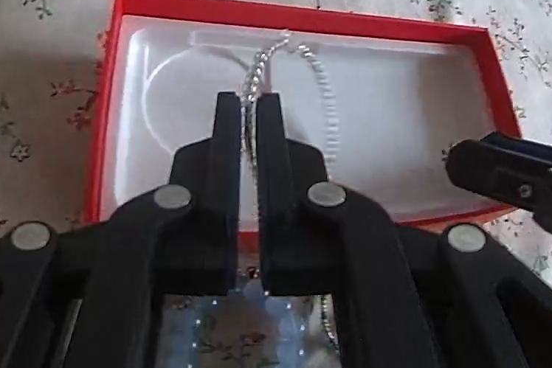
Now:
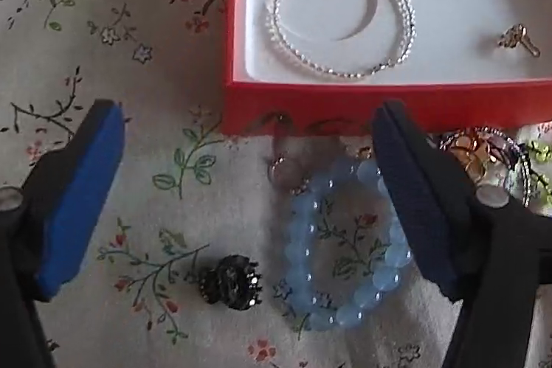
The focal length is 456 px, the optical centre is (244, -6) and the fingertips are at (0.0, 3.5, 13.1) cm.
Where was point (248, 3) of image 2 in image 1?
[123, 112]
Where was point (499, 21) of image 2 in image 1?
[411, 136]
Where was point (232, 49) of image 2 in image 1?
[102, 166]
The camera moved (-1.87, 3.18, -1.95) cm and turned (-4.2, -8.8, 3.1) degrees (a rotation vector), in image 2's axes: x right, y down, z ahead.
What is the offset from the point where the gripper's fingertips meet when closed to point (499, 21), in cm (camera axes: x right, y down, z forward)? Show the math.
Match in image 1: (411, 136)
Lens distortion: too large to triangulate
Depth by eye ~ 19.3 cm
Right of the camera ~ 12.1 cm
Down from the camera ~ 1.3 cm
Offset = (right, down, depth) - fingertips = (12.1, 1.3, 19.3) - (0.0, 3.5, 13.1) = (12.1, -2.2, 6.2) cm
Between the fingers? no
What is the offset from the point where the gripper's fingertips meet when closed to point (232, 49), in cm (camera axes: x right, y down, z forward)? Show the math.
Match in image 1: (102, 166)
Lens distortion: too large to triangulate
Depth by eye ~ 15.6 cm
Right of the camera = (x - centre x) * depth / focal length = (232 - 244) * 15.6 / 456 = -0.4 cm
Down from the camera = (y - centre y) * depth / focal length = (49 - (-6)) * 15.6 / 456 = 1.9 cm
Offset = (right, down, depth) - fingertips = (-0.4, 1.9, 15.6) - (0.0, 3.5, 13.1) = (-0.4, -1.6, 2.5) cm
Between the fingers? no
